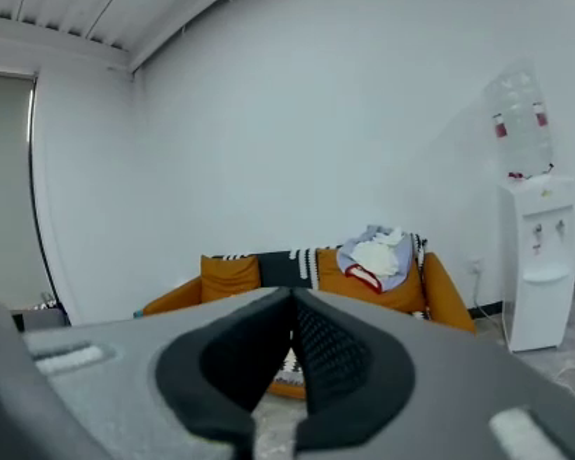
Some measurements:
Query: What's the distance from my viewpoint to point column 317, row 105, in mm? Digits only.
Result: 1118
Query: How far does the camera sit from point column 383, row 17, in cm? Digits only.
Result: 78.6
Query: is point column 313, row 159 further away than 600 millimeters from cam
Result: yes
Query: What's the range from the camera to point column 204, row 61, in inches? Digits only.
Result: 53.0
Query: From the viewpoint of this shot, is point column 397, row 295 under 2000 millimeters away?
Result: yes
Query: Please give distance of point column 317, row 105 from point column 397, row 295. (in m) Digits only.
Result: 1.119
